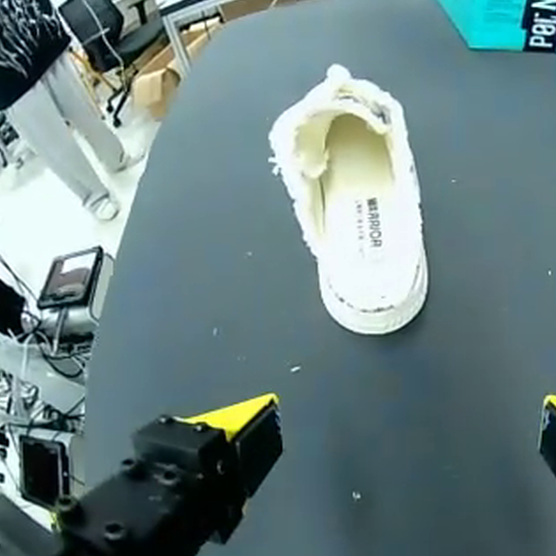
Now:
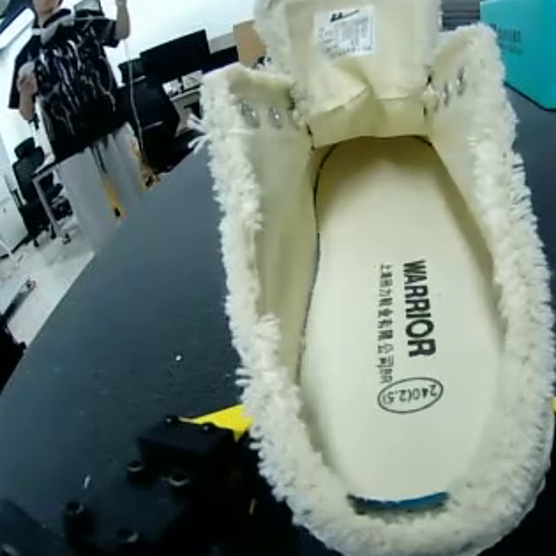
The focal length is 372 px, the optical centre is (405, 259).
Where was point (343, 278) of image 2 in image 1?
[341, 206]
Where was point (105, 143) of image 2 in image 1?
[53, 71]
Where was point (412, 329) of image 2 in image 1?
[372, 234]
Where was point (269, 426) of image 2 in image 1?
[333, 269]
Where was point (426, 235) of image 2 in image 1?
[377, 182]
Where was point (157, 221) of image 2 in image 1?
[185, 159]
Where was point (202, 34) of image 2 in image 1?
out of view
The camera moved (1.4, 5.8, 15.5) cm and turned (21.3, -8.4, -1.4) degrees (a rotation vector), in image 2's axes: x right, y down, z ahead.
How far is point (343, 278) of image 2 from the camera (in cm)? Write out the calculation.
Match in image 1: (341, 206)
Lens distortion: small
Without the rotation = (341, 206) rotated by (-21.3, 8.4, 1.4) degrees = (396, 345)
Shift in y = 345 - 278 = 67 px
Pixels from centre = 345 - 259 = 86 px
Depth = (focal length · move down - pixels from centre · move ahead) / shift = (372 · 5.8 - 86 · 15.5) / 67 = (2157.6 - 1333) / 67 = 824.6 / 67 = 12.3 cm
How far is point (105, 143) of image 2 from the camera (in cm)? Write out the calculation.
Match in image 1: (53, 71)
Lens distortion: too large to triangulate
Depth by eye ≈ 127.3 cm
